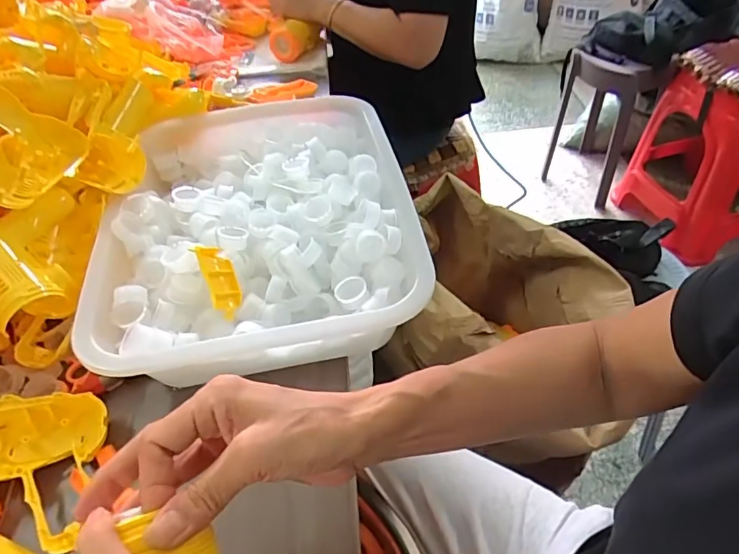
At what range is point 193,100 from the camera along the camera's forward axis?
0.66 meters

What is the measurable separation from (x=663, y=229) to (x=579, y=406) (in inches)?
26.81

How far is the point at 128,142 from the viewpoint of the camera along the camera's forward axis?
55.9 centimetres

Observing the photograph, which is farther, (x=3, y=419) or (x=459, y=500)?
(x=459, y=500)

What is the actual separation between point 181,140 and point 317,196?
0.21m

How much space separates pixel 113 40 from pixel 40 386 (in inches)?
18.18

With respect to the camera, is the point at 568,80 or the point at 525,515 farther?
the point at 568,80

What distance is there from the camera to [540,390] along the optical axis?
336mm

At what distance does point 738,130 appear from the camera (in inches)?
48.09

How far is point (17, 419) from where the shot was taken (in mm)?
440

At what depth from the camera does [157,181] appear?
2.088 ft

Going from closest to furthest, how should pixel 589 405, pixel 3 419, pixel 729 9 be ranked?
pixel 589 405
pixel 3 419
pixel 729 9

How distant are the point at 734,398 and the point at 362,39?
2.693ft

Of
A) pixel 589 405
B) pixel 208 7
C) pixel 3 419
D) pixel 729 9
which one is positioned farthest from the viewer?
pixel 729 9

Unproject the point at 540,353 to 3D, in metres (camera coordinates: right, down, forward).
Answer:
(0.115, 0.051, 0.344)

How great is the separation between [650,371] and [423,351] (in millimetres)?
435

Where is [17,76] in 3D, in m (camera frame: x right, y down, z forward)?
(-0.371, -0.212, 0.561)

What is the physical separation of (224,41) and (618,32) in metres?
1.04

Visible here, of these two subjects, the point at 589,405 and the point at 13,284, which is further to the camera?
the point at 13,284

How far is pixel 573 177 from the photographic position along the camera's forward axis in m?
1.71

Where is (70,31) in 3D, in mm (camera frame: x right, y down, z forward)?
(-347, -286, 617)

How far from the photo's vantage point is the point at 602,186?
1629mm

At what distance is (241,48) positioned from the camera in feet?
3.29
